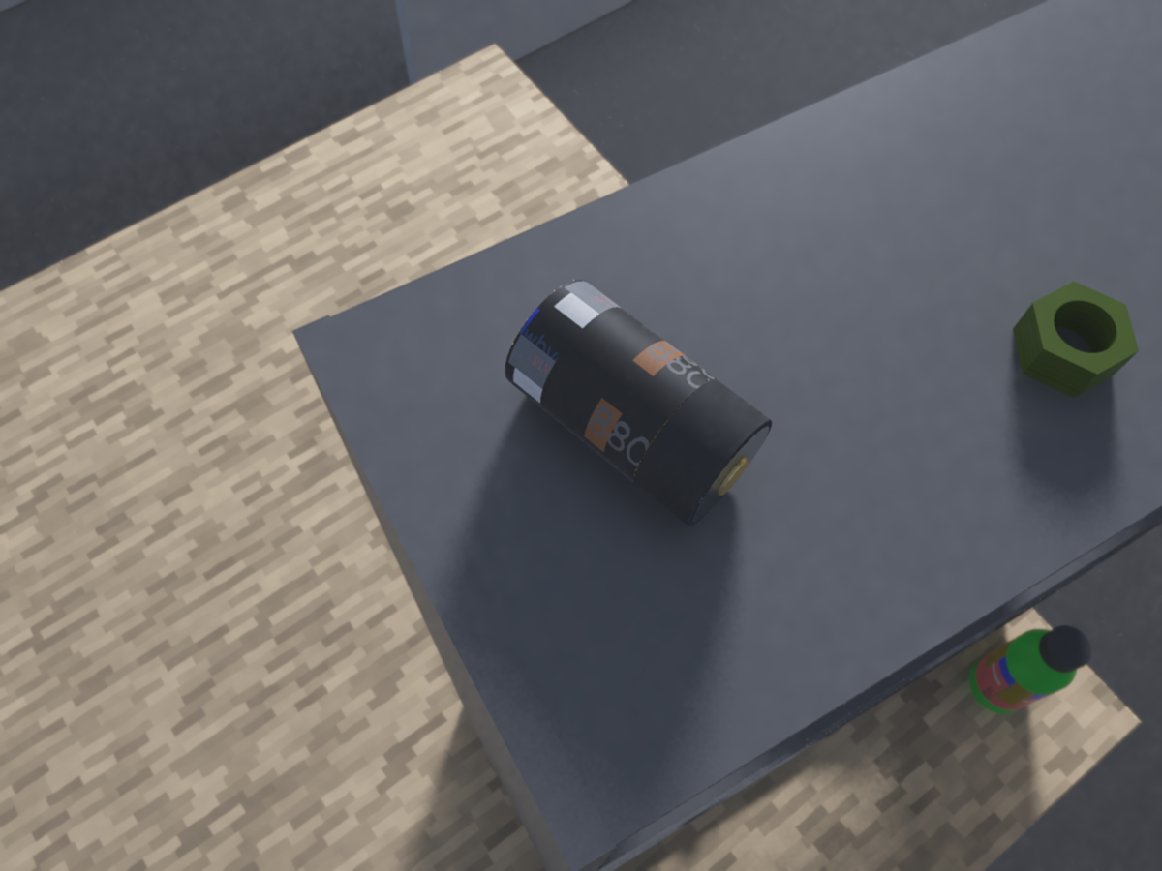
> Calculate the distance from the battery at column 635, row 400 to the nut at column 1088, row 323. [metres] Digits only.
0.14
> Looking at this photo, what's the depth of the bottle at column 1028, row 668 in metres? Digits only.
0.69
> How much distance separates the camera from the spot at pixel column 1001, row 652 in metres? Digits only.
0.73
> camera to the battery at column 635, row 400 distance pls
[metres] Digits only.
0.23
